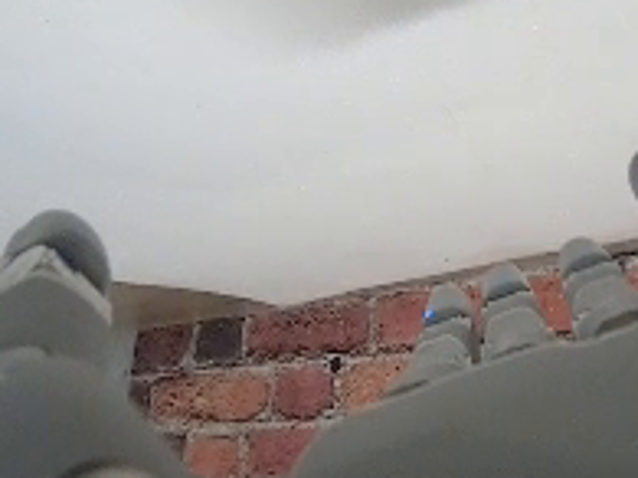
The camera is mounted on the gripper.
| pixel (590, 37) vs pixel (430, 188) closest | Pixel (590, 37) |
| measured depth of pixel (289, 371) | 0.959m |
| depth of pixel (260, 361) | 0.987m |
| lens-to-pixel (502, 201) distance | 0.499m |
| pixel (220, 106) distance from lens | 0.350m |
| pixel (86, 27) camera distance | 0.283m |
